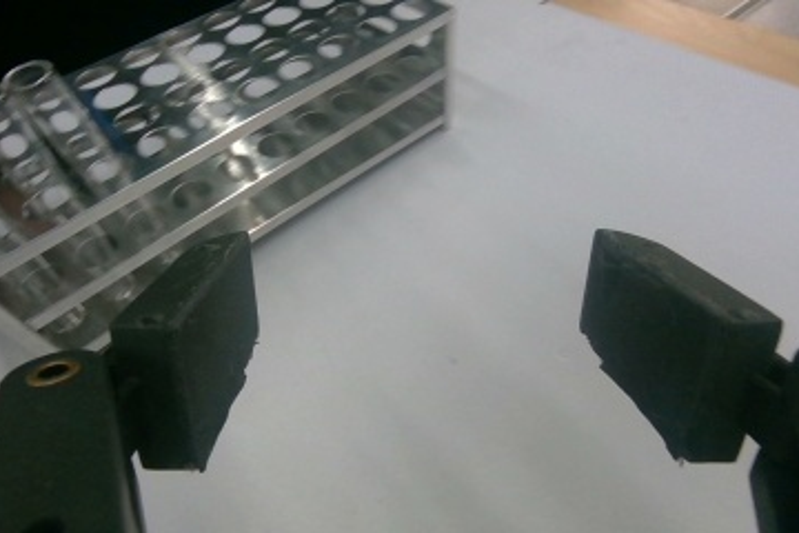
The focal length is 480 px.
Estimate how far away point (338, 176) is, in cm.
26.0
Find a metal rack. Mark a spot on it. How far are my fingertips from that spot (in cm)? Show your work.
Where the fingertips would meet: pixel (423, 294), depth ≈ 11.2 cm
Metal rack: pixel (254, 105), depth ≈ 20.4 cm
Ahead = object depth - fingertip depth = 20.4 - 11.2 = 9.2 cm
Right of the fingertips ≈ -6.5 cm
Down from the fingertips ≈ -7.5 cm
Straight-line distance = sqrt(ahead^2 + right^2 + down^2) = sqrt(9.2^2 + (-6.5)^2 + (-7.5)^2) = 13.5 cm
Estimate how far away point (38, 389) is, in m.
0.063
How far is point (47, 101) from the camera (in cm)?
15.4
